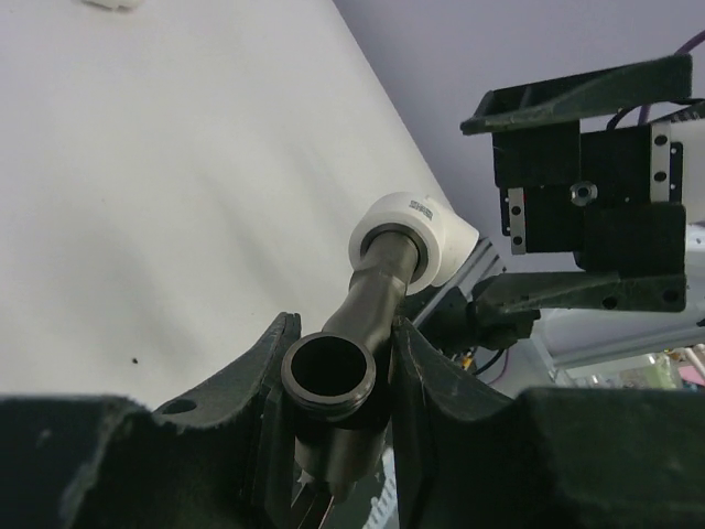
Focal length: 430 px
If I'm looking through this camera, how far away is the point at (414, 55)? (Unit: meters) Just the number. 0.801
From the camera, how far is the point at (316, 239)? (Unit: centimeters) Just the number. 53.9
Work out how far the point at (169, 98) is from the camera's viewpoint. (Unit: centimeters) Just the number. 45.8
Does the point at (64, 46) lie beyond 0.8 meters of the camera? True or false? False.
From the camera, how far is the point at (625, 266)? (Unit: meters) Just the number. 0.249
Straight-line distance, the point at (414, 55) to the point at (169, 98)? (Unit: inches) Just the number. 20.1
